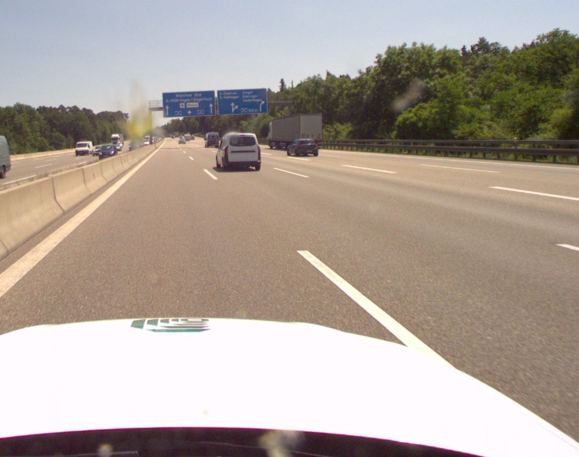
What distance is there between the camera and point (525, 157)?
1172 inches

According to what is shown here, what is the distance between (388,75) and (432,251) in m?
57.3

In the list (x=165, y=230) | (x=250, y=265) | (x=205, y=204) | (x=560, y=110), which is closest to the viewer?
(x=250, y=265)

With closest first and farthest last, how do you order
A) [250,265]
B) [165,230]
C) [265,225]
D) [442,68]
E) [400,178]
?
[250,265], [165,230], [265,225], [400,178], [442,68]

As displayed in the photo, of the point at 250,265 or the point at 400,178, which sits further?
the point at 400,178

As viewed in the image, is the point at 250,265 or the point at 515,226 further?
the point at 515,226

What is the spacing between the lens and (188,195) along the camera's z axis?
500 inches

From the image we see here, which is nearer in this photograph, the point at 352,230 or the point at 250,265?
the point at 250,265

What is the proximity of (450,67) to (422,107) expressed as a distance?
11.5 m

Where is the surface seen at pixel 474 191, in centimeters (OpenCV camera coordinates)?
(457, -108, 1426)

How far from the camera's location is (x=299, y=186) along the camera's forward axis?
613 inches

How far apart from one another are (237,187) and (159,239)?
25.9ft

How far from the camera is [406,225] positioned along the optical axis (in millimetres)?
8842

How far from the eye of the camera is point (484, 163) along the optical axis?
2600 centimetres

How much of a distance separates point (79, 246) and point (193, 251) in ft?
5.47

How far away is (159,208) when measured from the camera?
34.0ft

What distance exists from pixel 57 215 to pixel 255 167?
16.2 meters

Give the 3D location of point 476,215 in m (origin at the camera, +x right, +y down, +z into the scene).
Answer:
(3.25, -0.33, 10.15)

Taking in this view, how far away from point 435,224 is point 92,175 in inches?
378

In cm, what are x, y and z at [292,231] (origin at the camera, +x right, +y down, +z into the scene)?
(-2, 4, 807)

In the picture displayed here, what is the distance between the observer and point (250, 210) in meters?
10.3

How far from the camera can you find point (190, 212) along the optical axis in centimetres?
977

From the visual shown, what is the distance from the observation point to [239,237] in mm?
7566
